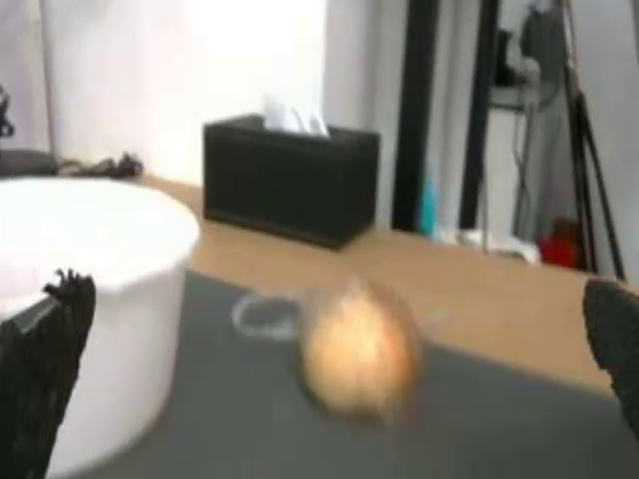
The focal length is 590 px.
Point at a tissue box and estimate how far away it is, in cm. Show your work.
Position in the image: (293, 185)
Opposite edges: (204, 167), (375, 193)
Size in the image = √((375 − 204)² + (193 − 167)²) = 173 px
Real size ≈ 22.6 cm
Distance = focal length × real size ÷ size in the image = 590 × 22.6 ÷ 173 = 77.1 cm
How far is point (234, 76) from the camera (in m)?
0.878
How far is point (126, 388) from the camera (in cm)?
36.3
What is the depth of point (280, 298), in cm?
58.0
